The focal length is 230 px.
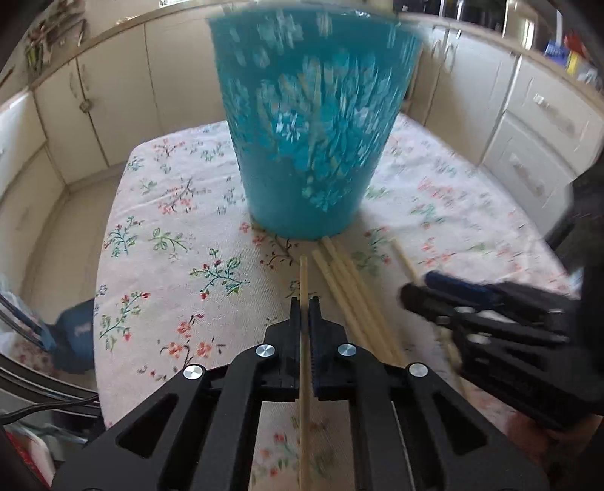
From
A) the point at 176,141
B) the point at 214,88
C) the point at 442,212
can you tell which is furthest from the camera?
the point at 214,88

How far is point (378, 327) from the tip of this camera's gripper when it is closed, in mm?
53

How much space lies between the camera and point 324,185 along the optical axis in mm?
136

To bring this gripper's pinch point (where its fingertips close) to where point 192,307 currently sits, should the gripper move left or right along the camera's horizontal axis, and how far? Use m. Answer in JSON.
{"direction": "left", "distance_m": 0.072}

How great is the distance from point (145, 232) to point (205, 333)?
0.365ft

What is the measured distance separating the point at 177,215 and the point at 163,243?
0.033 m

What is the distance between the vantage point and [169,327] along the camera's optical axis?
0.418 ft

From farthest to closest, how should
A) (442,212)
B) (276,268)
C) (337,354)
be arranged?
(442,212)
(276,268)
(337,354)

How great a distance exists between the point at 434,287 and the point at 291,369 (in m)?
0.107

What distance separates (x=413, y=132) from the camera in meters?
0.335

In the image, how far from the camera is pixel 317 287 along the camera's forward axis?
0.511 ft

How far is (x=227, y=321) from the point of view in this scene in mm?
136

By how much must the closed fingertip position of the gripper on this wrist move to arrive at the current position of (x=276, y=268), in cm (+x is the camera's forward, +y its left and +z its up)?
(3.3, 1.7, 1.8)

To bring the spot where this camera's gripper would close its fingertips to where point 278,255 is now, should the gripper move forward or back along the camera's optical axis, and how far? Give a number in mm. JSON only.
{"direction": "forward", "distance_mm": 40}

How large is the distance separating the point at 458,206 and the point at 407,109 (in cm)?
88.1

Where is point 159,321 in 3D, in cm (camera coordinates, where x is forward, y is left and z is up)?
(12.8, 9.4, -5.1)

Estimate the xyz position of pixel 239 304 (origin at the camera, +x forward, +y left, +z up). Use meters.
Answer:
(0.144, 0.040, -0.039)

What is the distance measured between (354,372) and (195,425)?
0.172ft

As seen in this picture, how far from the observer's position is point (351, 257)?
0.173 metres

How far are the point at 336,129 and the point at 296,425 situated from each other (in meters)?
0.157

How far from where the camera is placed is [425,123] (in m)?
0.776

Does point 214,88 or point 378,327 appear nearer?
point 378,327

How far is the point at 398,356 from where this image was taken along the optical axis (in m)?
0.124

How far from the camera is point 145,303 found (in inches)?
5.30

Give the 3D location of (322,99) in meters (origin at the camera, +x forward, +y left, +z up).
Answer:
(0.090, -0.010, 0.066)

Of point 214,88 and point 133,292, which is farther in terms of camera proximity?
point 214,88

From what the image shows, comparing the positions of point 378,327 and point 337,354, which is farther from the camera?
point 378,327
